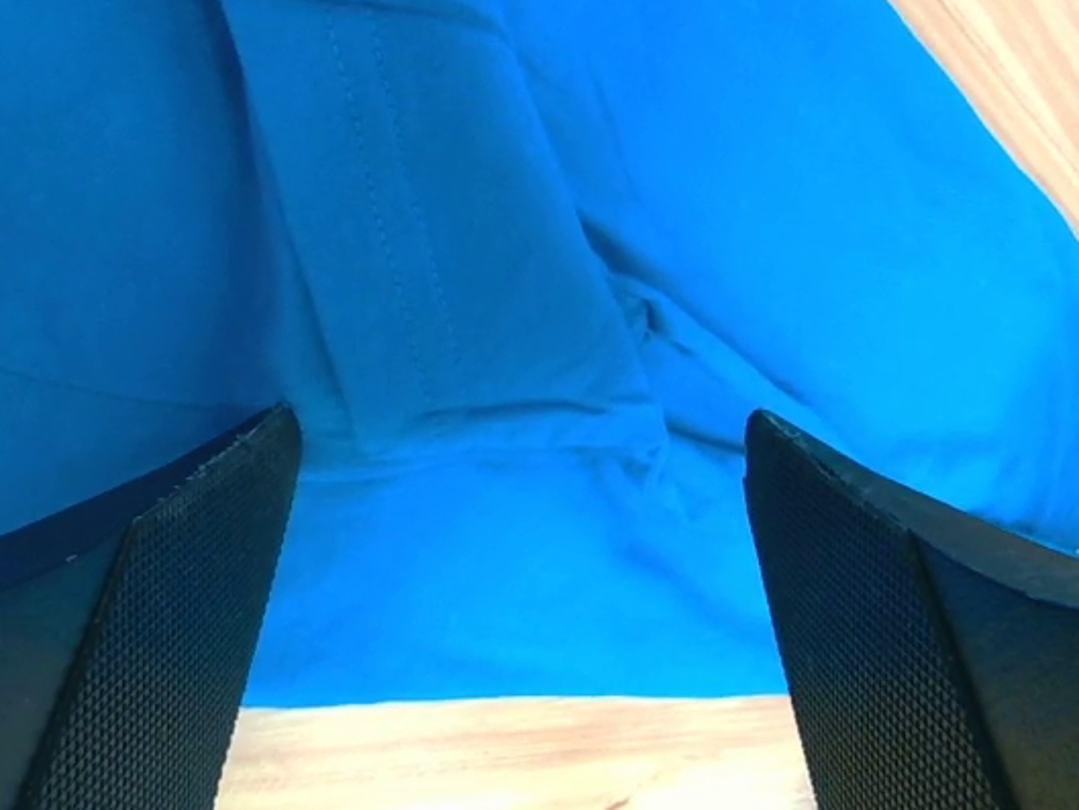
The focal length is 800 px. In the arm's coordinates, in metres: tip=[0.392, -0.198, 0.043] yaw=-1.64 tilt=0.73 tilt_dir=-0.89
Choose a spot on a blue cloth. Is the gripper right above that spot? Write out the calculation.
Blue cloth: at (535, 158)
Going straight down, the gripper lands at: (478, 404)
Gap right in the image ~ 0.012 m
Gap up in the image ~ 0.049 m
Image right, in the arm's axes = (cos(yaw), sin(yaw)) = (cos(-1.64), sin(-1.64)) = (-0.069, -0.998)
Image up, in the arm's axes = (-sin(yaw), cos(yaw)) = (0.998, -0.069)
Move = gap right * image right + gap up * image up = 0.012 * (-0.069, -0.998) + 0.049 * (0.998, -0.069) = (0.048, -0.015) m
New position = tip + move = (0.392, -0.198) + (0.048, -0.015) = (0.440, -0.213) m
Length of the move = sqrt(0.048**2 + (-0.015)**2) = 0.050 m
Lined up (within 0.02 m)? 0.050 >= 0.02, so no
